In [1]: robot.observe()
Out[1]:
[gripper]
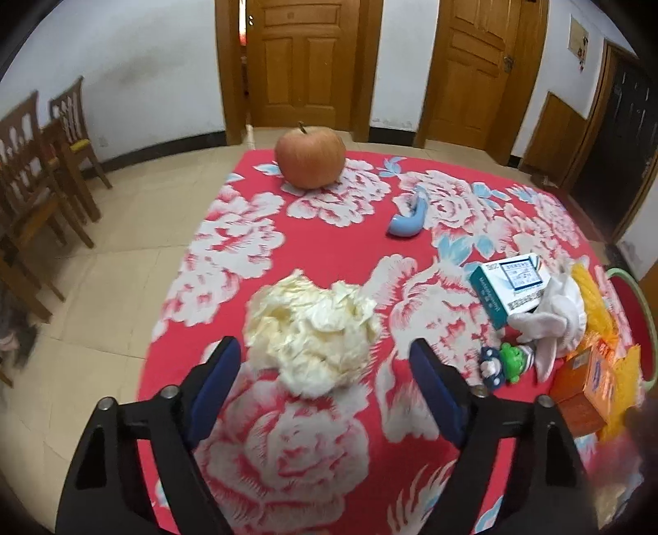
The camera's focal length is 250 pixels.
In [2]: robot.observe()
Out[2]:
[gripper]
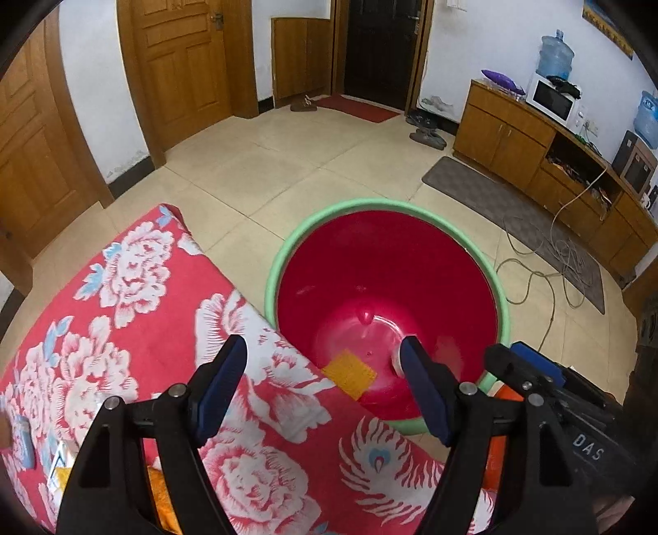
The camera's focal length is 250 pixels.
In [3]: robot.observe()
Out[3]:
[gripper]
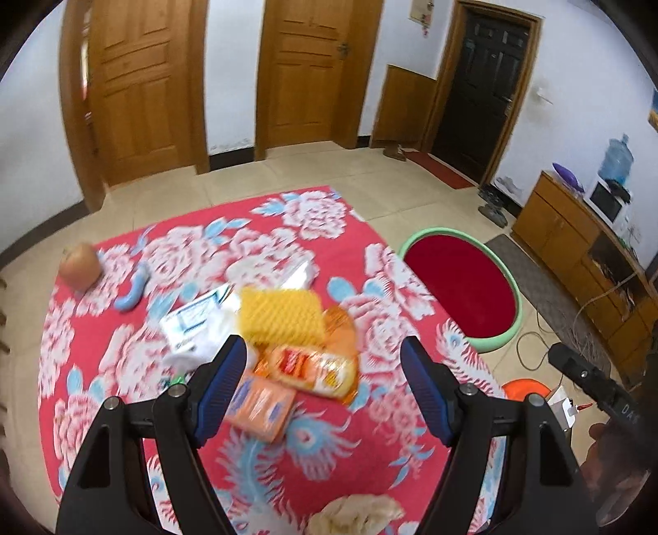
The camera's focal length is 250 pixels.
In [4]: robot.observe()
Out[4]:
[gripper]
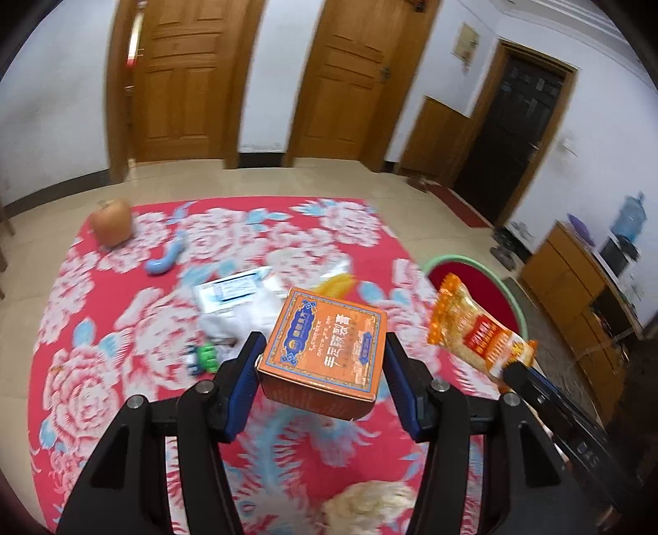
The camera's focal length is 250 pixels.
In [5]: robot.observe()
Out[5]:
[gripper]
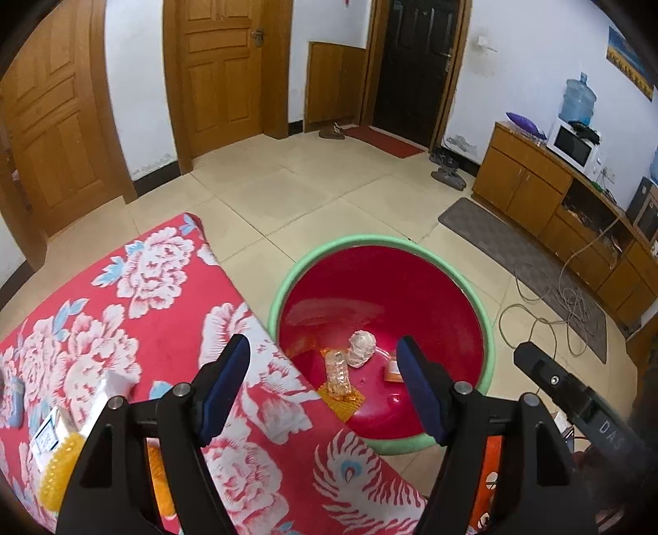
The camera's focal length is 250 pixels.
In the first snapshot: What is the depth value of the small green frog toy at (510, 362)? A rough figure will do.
12 cm
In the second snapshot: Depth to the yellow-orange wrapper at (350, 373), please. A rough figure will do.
39 cm
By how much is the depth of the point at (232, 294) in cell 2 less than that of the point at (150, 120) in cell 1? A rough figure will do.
103 cm
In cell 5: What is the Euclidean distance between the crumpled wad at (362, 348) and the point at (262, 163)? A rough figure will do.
156 cm
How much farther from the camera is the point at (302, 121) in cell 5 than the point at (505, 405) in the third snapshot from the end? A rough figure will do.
193 cm
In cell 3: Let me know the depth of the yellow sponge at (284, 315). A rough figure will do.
22 cm
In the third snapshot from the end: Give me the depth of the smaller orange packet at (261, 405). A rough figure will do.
16 cm
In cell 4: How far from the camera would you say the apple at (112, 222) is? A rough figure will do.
24 cm
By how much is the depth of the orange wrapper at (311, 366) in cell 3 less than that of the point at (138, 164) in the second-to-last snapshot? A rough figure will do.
128 cm
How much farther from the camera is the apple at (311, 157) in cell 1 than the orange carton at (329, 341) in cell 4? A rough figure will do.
11 cm
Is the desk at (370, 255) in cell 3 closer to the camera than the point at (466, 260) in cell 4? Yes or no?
yes
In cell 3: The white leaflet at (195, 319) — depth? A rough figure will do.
23 cm
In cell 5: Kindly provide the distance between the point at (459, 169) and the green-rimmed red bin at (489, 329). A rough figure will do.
215 cm
